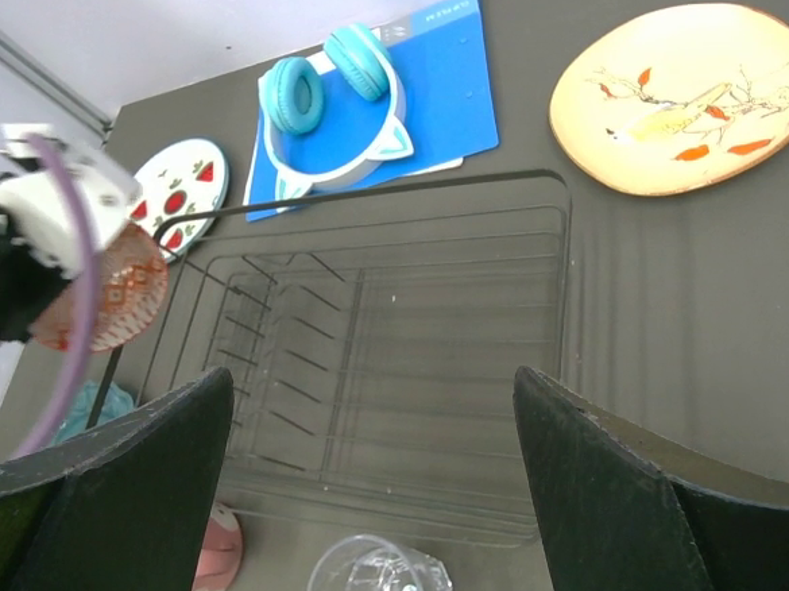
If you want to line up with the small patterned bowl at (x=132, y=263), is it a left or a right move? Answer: Left
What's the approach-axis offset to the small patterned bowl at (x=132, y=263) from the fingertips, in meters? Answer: 0.226 m
